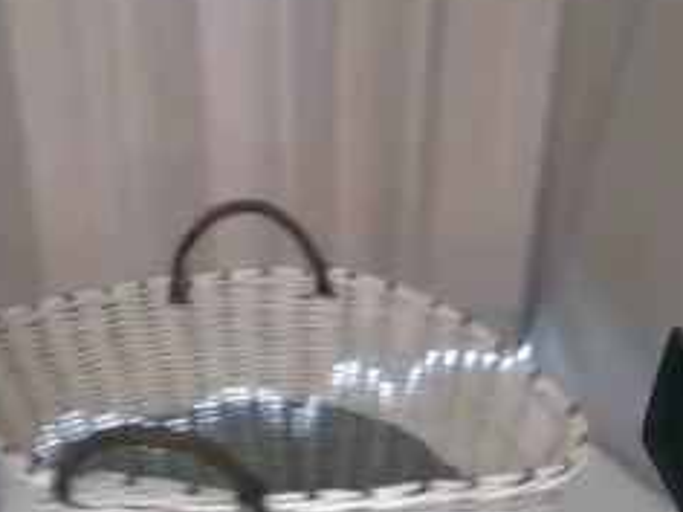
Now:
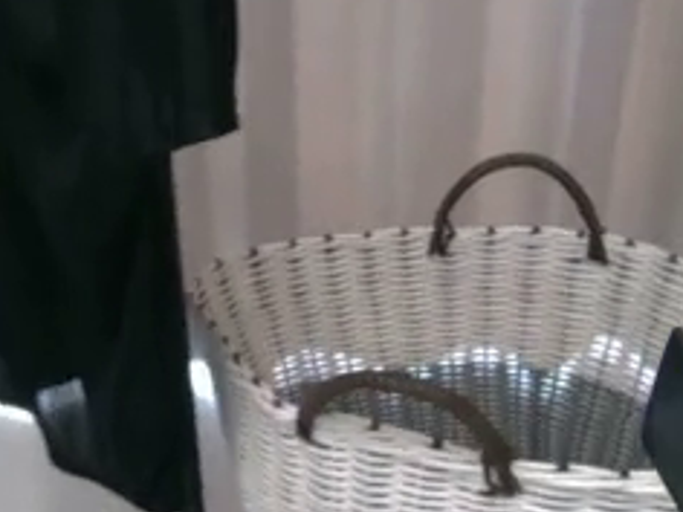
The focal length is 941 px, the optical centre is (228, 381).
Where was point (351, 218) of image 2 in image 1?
[95, 274]
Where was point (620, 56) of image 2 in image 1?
[327, 104]
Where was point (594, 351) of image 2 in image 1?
[335, 379]
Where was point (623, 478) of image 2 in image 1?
[368, 497]
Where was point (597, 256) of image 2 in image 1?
[325, 290]
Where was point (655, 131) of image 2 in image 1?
[367, 170]
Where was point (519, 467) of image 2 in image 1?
[270, 500]
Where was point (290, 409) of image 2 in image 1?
[45, 474]
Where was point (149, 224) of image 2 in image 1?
out of view
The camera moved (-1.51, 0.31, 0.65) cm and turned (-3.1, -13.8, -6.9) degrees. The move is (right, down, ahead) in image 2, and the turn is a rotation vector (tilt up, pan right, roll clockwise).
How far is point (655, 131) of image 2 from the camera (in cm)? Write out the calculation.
In image 1: (367, 170)
Lens distortion: small
With the camera's turn undone = (367, 170) rotated by (3.1, 13.8, 6.9) degrees = (646, 133)
Parallax in x = 646 - 655 = -9 px, too small to triangulate
Depth ~ 127.3 cm
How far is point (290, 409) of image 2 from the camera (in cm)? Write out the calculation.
In image 1: (45, 474)
Lens distortion: small
With the camera's turn undone = (45, 474) rotated by (3.1, 13.8, 6.9) degrees = (267, 413)
Parallax in x = 267 - 290 = -23 px
Pixels from centre = 267 - 228 = 39 px
Depth = (focal length * move right - pixels from centre * move ahead) / parallax = (941 * (-1.51) - 39 * 0.65) / (-23) = (-1420.91 - 25.35) / (-23) = -1446.26 / (-23) = 62.9 cm
